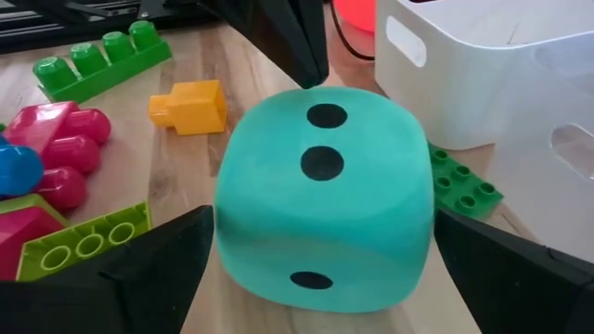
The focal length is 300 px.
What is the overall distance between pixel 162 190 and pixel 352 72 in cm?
20.5

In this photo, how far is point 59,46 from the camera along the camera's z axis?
38.0 centimetres

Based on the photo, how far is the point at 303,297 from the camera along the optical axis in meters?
0.128

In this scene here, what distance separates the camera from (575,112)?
0.128 meters

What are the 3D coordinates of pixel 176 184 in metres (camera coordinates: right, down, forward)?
(-0.085, 0.011, 0.212)

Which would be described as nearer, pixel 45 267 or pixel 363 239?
pixel 363 239

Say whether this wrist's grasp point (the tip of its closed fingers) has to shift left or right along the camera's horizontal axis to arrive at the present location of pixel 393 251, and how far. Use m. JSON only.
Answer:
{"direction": "right", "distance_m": 0.021}

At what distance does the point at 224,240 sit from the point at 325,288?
44 millimetres

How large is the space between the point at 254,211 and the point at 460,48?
14.3cm

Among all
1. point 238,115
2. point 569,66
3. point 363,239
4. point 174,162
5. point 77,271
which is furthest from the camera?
point 238,115

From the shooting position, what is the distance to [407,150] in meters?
0.111

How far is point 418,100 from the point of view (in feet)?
0.720

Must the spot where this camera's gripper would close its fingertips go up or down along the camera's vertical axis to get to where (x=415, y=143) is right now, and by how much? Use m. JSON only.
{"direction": "up", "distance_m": 0.028}

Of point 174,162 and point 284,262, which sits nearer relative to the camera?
point 284,262

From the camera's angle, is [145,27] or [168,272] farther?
[145,27]

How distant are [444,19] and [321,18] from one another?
22.0 centimetres

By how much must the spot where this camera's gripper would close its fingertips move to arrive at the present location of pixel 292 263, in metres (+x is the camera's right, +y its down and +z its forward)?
(-0.012, 0.017, 0.002)

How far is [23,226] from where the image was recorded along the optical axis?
15.8 cm

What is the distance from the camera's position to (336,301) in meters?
0.128

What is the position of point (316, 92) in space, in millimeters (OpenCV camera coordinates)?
(8, -33, 133)

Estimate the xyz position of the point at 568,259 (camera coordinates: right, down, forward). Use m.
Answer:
(0.062, 0.021, 0.069)

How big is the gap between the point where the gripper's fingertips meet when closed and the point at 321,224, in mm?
12

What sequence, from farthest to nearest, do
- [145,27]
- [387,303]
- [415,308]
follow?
[145,27]
[415,308]
[387,303]

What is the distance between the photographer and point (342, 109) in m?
0.125

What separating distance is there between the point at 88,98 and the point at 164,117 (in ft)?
0.387

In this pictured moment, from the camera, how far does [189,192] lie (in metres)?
0.206

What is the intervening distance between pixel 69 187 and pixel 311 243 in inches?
6.84
